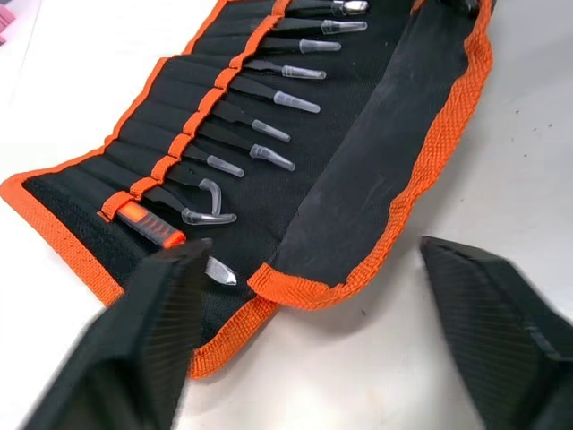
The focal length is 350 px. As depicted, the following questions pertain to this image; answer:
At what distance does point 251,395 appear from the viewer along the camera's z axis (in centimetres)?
11.3

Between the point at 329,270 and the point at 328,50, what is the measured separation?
0.386 ft

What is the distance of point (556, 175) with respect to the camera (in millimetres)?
107

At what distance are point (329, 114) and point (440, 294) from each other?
0.093 meters

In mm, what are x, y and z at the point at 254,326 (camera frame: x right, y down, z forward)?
(-11, 38, 120)

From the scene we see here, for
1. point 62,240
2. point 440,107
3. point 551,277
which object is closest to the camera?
point 551,277

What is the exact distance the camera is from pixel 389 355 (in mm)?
103

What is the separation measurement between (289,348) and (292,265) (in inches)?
1.09

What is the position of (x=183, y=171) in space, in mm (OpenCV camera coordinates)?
(-47, -20, 162)

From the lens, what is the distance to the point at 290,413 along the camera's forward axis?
10.7 cm

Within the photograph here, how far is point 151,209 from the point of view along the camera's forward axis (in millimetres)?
155

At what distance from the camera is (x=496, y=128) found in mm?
123

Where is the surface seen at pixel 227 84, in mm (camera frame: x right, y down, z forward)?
(-30, -68, 181)

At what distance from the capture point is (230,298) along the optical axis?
0.123 m

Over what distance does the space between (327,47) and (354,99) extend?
0.038 metres

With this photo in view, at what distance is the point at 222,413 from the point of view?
11.4 centimetres

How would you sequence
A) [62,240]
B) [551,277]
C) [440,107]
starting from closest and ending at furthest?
1. [551,277]
2. [440,107]
3. [62,240]

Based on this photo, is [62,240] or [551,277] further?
[62,240]

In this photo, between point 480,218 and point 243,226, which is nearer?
point 480,218

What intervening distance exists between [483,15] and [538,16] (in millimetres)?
37

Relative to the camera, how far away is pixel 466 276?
78 millimetres

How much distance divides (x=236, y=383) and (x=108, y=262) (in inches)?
2.81
